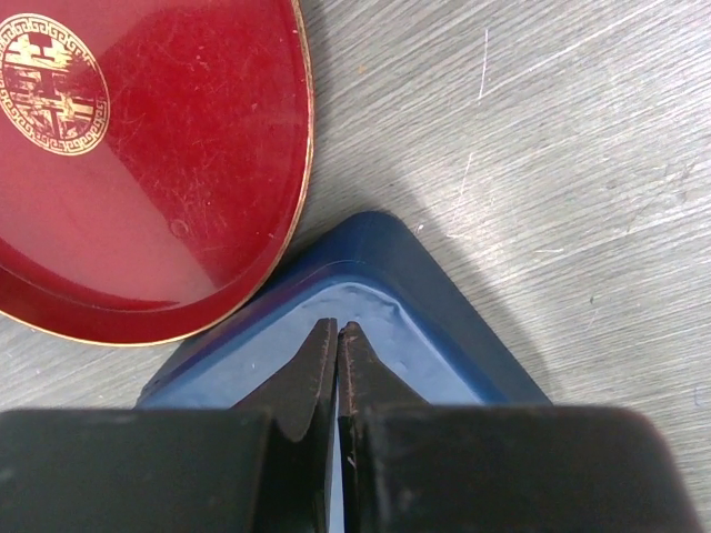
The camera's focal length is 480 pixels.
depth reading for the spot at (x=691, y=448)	28.1 cm
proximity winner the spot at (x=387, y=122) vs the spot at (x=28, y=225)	The spot at (x=387, y=122)
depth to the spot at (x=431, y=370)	21.1 cm
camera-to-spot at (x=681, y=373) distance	25.9 cm
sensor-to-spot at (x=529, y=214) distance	23.5 cm
